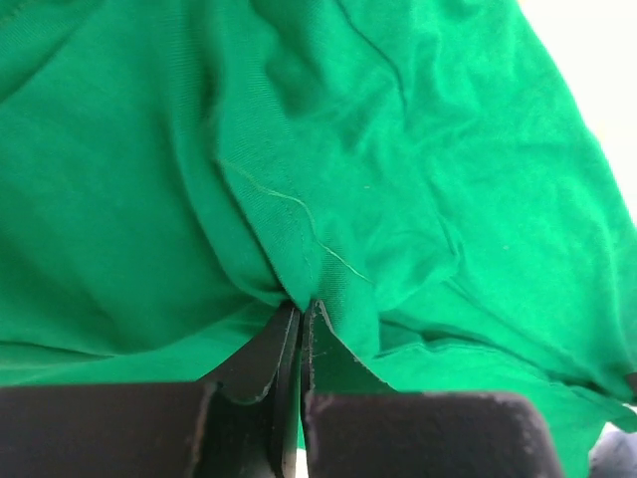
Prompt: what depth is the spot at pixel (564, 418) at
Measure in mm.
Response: Approximately 350 millimeters.

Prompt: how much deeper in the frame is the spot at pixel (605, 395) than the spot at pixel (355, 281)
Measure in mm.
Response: By about 188 millimeters.

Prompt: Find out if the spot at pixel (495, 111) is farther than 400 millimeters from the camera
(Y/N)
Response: N

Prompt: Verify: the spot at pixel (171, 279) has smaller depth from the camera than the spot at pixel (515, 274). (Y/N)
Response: Y

